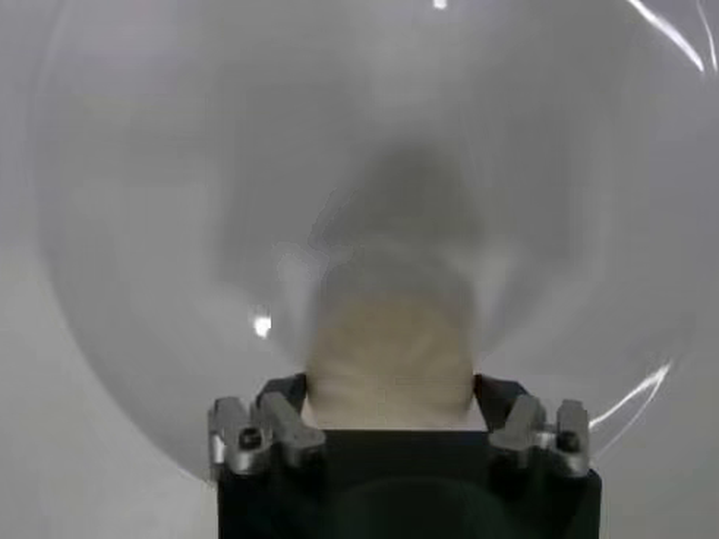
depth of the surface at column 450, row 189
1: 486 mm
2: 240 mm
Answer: 2
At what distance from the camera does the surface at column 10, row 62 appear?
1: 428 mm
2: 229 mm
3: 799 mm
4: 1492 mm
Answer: 2
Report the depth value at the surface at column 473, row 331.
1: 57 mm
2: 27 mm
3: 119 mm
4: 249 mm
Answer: 4
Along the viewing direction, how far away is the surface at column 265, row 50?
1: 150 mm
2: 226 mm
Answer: 2
